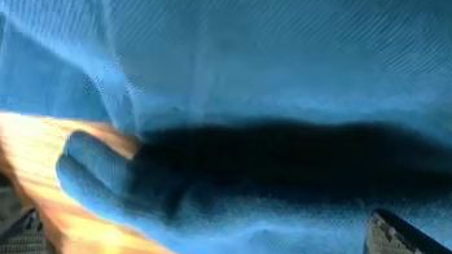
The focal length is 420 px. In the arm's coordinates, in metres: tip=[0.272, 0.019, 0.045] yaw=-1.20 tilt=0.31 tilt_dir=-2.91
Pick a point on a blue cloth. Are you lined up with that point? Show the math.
Blue cloth: at (346, 1)
Going straight down, the gripper lands at: (211, 94)
Offset right in the picture ≈ 0.032 m
Offset up in the picture ≈ 0.034 m
Picture right, in the arm's axes = (cos(yaw), sin(yaw)) = (cos(-1.20), sin(-1.20)) = (0.362, -0.932)
Picture up, in the arm's axes = (-sin(yaw), cos(yaw)) = (0.932, 0.362)
Move = offset right × picture right + offset up × picture up = 0.032 × (0.362, -0.932) + 0.034 × (0.932, 0.362) = (0.043, -0.018) m
New position = tip + move = (0.272, 0.019) + (0.043, -0.018) = (0.315, 0.001) m
Length of the move = √(0.043² + (-0.018)²) = 0.047 m
Lined up (within 0.02 m)? 0.047 ≥ 0.02, so no
